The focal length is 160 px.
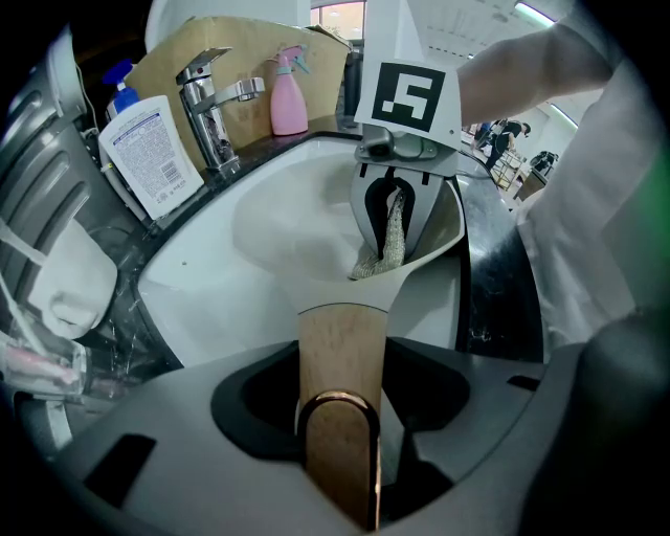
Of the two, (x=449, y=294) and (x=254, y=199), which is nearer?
(x=449, y=294)

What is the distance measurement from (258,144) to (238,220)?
21.5 centimetres

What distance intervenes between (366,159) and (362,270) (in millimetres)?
129

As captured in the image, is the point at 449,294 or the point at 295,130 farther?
the point at 295,130

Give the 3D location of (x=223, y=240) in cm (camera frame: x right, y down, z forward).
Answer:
(-16.3, -3.6, 20.0)

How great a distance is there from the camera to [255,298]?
0.163 m

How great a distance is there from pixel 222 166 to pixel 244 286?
21.0cm

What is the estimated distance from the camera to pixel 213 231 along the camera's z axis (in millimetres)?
196

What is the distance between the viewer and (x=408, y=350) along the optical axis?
0.064 meters

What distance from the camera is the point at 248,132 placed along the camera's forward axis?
264mm

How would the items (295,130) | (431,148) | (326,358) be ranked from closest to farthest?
(326,358) → (431,148) → (295,130)

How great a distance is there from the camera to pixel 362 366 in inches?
2.75

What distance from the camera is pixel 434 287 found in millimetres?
140

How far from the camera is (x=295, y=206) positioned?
28.3 cm

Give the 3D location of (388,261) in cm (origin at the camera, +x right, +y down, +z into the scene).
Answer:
(5.1, -0.4, 14.9)

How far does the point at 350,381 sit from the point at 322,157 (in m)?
0.354

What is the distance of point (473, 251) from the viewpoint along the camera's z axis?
0.123 metres
